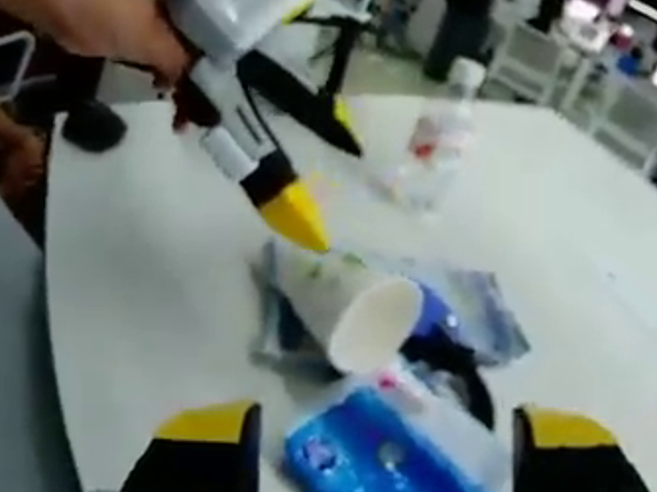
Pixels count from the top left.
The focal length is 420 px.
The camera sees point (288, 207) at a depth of 248 mm.
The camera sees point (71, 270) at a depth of 302 mm.
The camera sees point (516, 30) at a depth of 2499 mm.
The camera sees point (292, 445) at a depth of 219 mm.
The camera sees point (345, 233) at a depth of 415 mm.
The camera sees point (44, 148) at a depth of 671 mm.
